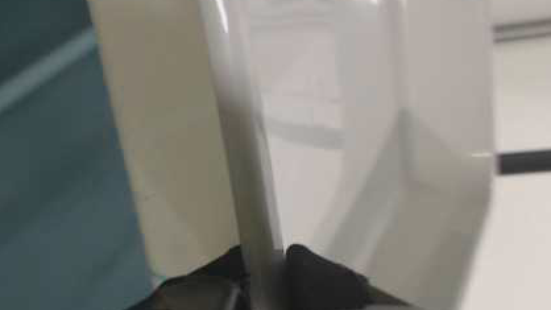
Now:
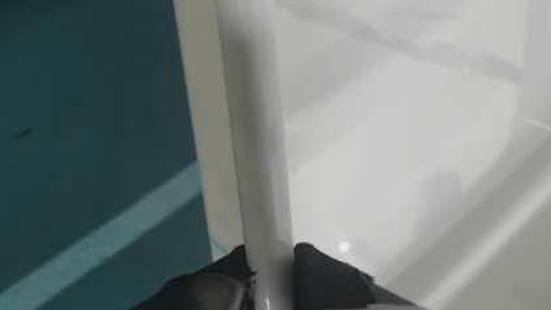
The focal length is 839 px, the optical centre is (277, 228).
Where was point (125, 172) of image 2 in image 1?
out of view
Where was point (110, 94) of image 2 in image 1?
out of view
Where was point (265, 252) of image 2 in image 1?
moved
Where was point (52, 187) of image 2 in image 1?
out of view
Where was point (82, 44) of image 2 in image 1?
out of view
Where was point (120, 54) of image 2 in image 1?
out of view
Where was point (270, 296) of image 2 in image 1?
moved
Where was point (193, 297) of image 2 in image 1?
on the gripper
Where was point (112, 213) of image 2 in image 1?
out of view
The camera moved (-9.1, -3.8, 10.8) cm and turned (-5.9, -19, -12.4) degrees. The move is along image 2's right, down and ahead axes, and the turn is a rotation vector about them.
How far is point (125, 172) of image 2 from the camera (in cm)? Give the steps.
Match in image 1: out of view, so can't triangulate
Estimated depth: about 26.7 cm
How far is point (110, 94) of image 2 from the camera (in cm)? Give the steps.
Match in image 1: out of view, so can't triangulate
Estimated depth: about 25.8 cm
